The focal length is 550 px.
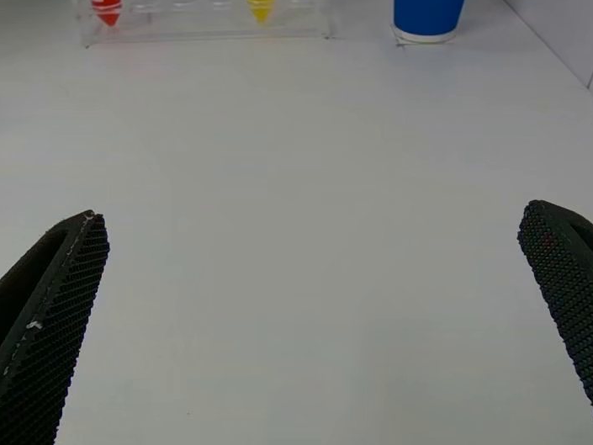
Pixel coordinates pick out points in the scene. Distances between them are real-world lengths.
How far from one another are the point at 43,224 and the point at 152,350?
0.403 ft

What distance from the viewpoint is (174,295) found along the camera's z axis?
27.7 centimetres

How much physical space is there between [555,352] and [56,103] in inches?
15.30

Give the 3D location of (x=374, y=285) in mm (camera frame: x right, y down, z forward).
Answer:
(40, 33, 283)

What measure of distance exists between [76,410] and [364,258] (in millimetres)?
161

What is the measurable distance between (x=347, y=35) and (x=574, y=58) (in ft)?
0.641

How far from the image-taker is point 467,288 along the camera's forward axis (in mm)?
282

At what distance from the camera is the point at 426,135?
393 millimetres

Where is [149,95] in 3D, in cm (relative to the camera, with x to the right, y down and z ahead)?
(-11.9, -10.2, 44.0)

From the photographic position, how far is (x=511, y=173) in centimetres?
35.9

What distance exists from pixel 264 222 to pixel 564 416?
0.179 m

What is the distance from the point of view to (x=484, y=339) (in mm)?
257

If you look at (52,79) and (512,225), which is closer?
(512,225)

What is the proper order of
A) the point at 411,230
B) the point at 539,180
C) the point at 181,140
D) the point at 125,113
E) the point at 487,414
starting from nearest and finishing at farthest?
the point at 487,414 → the point at 411,230 → the point at 539,180 → the point at 181,140 → the point at 125,113

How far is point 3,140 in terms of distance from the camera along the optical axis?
1.275 feet

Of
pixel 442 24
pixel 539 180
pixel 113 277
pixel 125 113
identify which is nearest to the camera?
pixel 113 277

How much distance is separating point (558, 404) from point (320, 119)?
0.824 ft

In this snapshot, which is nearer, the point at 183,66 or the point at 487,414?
the point at 487,414

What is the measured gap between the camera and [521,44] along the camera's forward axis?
513 mm

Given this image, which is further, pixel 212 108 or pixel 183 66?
pixel 183 66

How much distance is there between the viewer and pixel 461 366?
24.7cm

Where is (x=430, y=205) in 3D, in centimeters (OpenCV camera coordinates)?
(8.0, -1.0, 33.3)

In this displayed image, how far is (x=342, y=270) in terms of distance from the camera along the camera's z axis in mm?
291
